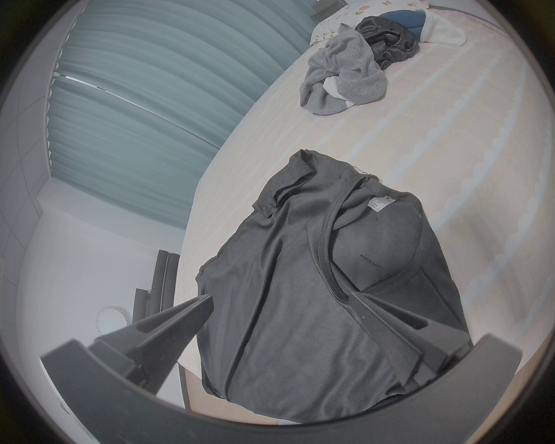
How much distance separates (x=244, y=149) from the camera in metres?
0.60

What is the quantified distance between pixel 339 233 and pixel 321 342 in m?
0.14

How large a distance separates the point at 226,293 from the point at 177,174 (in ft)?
5.91

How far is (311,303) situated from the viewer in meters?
0.18

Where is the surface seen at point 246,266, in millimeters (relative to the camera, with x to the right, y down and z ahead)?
(-61, 89, 293)

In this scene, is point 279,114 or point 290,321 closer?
point 290,321

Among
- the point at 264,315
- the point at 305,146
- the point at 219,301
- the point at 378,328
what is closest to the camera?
the point at 378,328

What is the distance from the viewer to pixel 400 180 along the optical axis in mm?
145

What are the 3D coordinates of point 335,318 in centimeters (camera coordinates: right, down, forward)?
(6.7, 11.0, 14.8)

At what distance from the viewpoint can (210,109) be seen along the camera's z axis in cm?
110.4

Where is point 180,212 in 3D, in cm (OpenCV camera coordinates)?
(-147.3, -15.7, 204.0)

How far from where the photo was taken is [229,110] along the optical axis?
3.812ft

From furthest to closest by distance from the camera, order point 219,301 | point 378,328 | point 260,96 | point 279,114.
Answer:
point 260,96 > point 279,114 > point 219,301 > point 378,328

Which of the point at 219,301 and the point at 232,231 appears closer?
the point at 219,301

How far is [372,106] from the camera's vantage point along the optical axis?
196 millimetres

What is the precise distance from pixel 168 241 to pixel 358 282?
2.72 m

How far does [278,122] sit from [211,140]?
124.8 centimetres

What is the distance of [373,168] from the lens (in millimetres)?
175

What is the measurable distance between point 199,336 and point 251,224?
37.7 centimetres

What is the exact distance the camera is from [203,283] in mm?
431

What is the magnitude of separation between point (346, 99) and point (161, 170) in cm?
198.1

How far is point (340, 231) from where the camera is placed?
181 millimetres

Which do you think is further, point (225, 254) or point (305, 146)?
point (225, 254)
